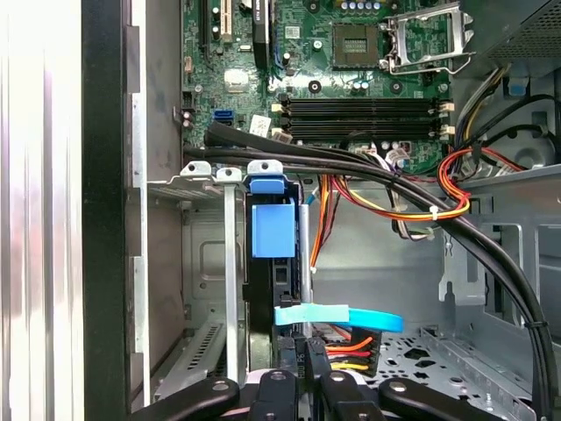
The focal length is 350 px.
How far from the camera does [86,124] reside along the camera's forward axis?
15.3 centimetres

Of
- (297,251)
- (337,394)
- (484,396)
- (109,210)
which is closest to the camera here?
(337,394)

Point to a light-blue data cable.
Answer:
[337,318]

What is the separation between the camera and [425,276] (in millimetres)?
330

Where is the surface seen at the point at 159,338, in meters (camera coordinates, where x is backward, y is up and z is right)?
(-0.233, -0.083, -0.081)

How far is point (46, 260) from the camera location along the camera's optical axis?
32.5 cm

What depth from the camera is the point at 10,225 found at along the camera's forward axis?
32.4 centimetres

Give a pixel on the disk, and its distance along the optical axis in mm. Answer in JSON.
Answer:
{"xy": [273, 230], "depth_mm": 171}

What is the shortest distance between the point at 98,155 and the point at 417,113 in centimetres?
26.5

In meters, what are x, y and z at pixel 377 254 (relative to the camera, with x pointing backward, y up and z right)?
(-0.330, -0.038, 0.092)

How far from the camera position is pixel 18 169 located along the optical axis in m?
0.33

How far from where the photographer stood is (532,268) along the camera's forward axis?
218 millimetres

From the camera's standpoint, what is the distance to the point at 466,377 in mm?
236

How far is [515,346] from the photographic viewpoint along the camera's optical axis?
24.0cm

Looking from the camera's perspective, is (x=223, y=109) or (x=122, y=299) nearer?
(x=122, y=299)

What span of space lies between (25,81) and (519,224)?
435 mm

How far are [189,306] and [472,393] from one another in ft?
0.76

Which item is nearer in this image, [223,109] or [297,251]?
[297,251]

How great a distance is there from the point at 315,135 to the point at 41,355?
1.076 feet
